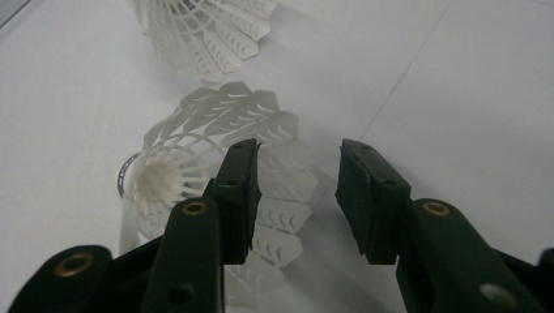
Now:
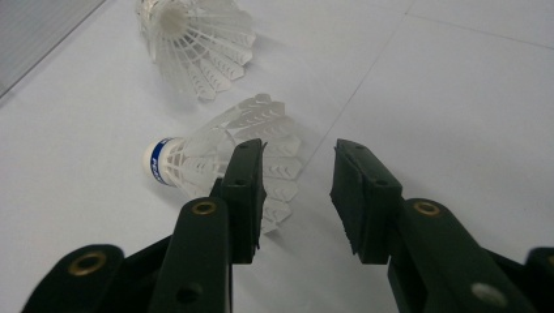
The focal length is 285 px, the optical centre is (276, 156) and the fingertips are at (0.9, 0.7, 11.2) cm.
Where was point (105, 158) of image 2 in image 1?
[86, 150]
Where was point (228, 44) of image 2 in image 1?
[238, 13]
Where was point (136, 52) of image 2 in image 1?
[124, 18]
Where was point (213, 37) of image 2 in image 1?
[220, 2]
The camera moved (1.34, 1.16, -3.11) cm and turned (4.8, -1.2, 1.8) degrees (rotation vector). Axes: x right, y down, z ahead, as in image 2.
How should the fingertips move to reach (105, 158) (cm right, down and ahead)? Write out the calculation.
Match in image 1: (86, 150)
Lens distortion: small
Corrected for the turn = (86, 150) rotated by (-4.8, 1.2, -1.8) degrees = (94, 180)
Shift in y = 180 − 158 = 22 px
Pixels from centre = 180 − 156 = 24 px
Depth = (focal length × move down − pixels from centre × move ahead) ÷ shift = (285 × 1.16 − 24 × (-3.11)) ÷ 22 = (330.6 − (-74.64)) ÷ 22 = 405.24 ÷ 22 = 18.4 cm
Right of the camera = (x − centre x) × depth ÷ focal length = (105 − 276) × 18.4 ÷ 285 = -11.0 cm
Down from the camera = (y − centre y) × depth ÷ focal length = (158 − 156) × 18.4 ÷ 285 = 0.1 cm
Offset = (right, down, depth) − fingertips = (-11.0, 0.1, 18.4) − (0.9, 0.7, 11.2) = (-11.9, -0.6, 7.2) cm
Between the fingers? no
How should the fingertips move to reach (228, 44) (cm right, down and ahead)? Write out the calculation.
Match in image 1: (238, 13)
Lens distortion: small, but the shift is too small to rely on once the turn is undone
Depth by eye ≈ 19.2 cm
Right of the camera = (x − centre x) × depth ÷ focal length = (228 − 276) × 19.2 ÷ 285 = -3.2 cm
Down from the camera = (y − centre y) × depth ÷ focal length = (44 − 156) × 19.2 ÷ 285 = -7.5 cm
Offset = (right, down, depth) − fingertips = (-3.2, -7.5, 19.2) − (0.9, 0.7, 11.2) = (-4.1, -8.2, 8.0) cm
Between the fingers? no
